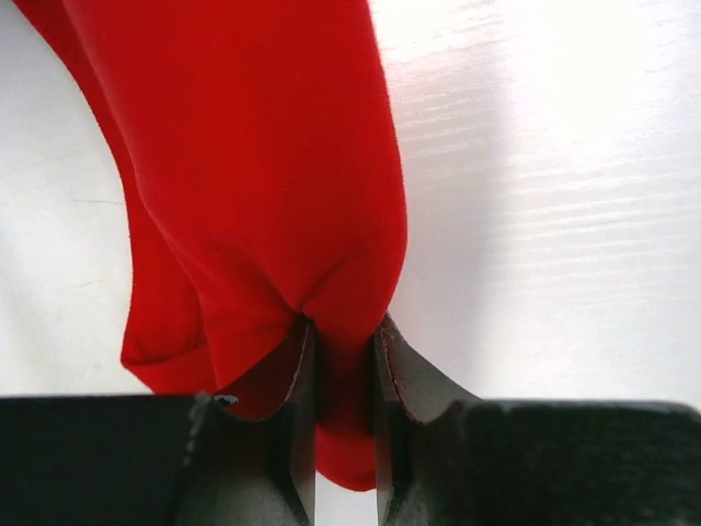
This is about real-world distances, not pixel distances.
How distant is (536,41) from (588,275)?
78 mm

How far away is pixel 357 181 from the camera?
0.382 feet

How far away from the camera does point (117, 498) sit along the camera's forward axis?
2.7 centimetres

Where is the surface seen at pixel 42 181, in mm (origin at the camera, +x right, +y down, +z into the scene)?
(-115, -32, 153)

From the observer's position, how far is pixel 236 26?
10.6cm

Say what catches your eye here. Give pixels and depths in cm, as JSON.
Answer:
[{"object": "red t-shirt", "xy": [253, 164], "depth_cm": 11.9}]

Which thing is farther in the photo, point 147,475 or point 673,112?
point 673,112

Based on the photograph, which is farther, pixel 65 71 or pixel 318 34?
pixel 65 71

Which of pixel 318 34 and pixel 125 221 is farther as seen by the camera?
pixel 125 221

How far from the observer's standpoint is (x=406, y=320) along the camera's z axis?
0.524 feet

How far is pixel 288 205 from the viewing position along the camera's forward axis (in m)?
0.120

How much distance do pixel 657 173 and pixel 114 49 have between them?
0.164 m

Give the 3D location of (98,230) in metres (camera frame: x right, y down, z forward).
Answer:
(-0.098, -0.014, 0.159)

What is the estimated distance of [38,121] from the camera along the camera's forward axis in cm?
14.4

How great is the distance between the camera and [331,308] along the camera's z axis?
12.3cm

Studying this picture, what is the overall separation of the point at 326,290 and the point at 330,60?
2.45 inches

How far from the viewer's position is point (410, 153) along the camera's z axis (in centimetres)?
13.7

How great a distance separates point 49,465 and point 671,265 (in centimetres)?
17.0
